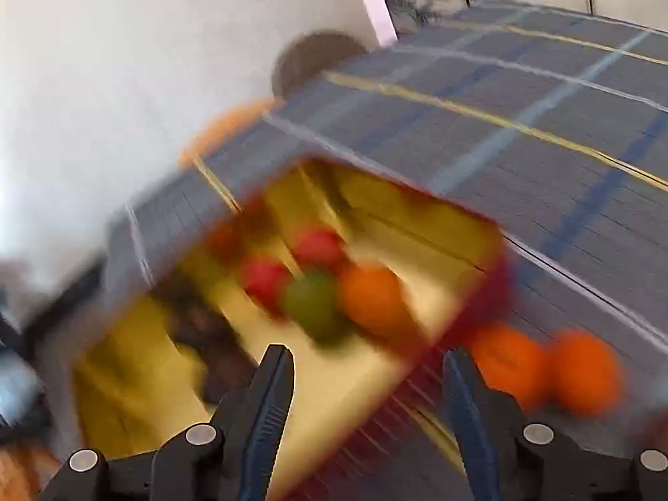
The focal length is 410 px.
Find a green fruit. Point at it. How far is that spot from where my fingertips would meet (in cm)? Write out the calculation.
Where the fingertips would meet: at (369, 362), depth ~ 12.9 cm
Green fruit: at (310, 298), depth ~ 22.3 cm
Forward = object depth - fingertip depth = 22.3 - 12.9 = 9.4 cm
Right of the fingertips ~ -3.2 cm
Down from the fingertips ~ -1.0 cm
Straight-line distance = sqrt(forward**2 + right**2 + down**2) = sqrt(9.4**2 + (-3.2)**2 + (-1.0)**2) = 10.0 cm
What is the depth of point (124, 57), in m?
1.226
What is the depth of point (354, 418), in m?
0.144
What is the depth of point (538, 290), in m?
0.210
